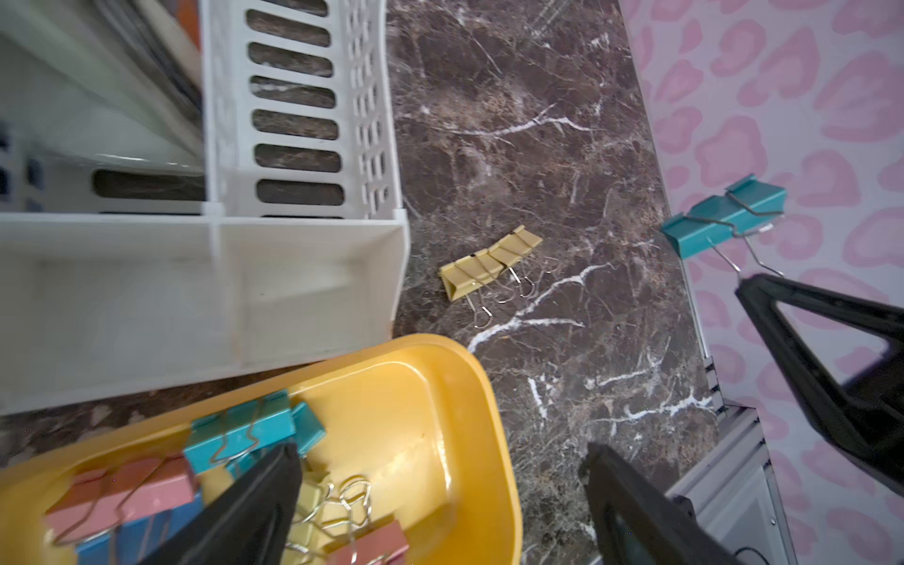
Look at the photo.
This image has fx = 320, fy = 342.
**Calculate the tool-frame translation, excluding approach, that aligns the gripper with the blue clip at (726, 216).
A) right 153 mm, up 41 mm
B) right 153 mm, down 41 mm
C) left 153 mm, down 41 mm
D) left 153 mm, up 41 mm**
A

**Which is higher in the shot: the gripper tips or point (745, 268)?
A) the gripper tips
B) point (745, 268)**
B

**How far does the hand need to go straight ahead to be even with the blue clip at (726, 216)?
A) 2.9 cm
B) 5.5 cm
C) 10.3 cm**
C

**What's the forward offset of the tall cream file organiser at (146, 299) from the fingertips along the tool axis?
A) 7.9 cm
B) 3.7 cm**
A

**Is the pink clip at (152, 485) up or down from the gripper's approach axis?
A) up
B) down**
B

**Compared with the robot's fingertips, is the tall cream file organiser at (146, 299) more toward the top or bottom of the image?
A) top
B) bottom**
A

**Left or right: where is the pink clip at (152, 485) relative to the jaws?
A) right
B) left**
B

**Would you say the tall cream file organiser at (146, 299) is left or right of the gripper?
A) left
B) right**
A

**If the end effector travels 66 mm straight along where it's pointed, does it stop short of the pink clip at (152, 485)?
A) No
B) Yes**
A

